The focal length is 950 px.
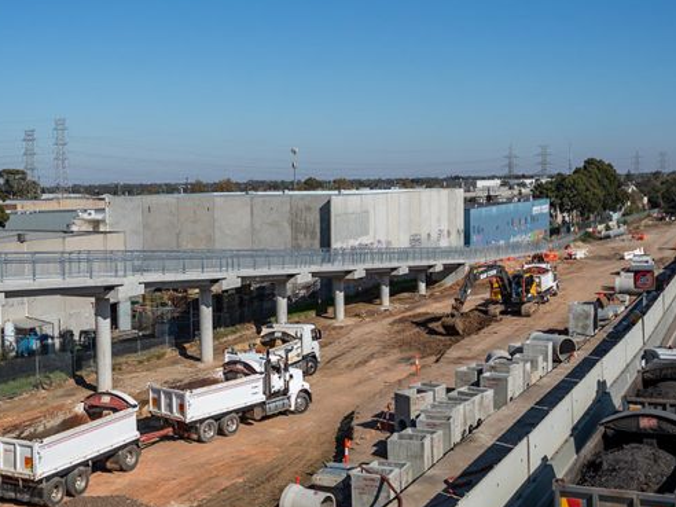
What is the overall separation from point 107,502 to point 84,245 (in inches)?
1201

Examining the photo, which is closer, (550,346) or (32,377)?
(550,346)

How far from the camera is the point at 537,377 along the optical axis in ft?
101

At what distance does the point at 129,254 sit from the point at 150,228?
26.3 m

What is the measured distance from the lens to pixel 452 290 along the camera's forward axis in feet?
218

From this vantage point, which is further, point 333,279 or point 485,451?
point 333,279

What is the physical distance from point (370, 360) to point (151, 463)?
17.1m

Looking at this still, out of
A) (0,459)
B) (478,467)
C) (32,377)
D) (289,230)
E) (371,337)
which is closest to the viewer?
(478,467)

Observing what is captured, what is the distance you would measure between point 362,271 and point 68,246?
684 inches

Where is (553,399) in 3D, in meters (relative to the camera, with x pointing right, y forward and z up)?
(5.78, 26.02, -3.93)

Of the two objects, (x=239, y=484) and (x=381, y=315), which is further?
(x=381, y=315)

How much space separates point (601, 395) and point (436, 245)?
2121 inches

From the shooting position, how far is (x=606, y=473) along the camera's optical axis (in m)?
15.7

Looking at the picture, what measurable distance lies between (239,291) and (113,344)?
1327 centimetres

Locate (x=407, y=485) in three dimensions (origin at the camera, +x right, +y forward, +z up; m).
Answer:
(1.41, 19.64, -4.76)

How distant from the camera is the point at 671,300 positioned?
45320mm

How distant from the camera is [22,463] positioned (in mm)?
23610

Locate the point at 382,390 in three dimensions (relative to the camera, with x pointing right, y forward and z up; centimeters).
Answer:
(167, 3637, -524)

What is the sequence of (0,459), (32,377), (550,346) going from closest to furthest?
(0,459), (550,346), (32,377)

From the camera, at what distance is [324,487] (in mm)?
20301

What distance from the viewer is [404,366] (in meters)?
41.8

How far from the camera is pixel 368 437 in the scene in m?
28.5

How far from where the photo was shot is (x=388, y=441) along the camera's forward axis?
69.1 ft
